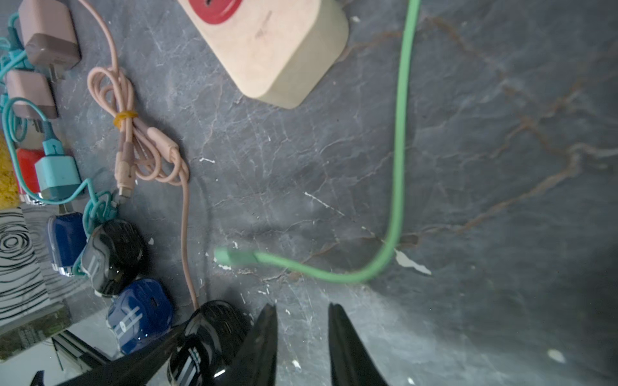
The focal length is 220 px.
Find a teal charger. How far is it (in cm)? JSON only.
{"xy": [59, 179], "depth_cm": 24.3}
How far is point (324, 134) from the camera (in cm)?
10.6
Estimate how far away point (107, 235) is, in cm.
19.2
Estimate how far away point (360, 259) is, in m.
0.11
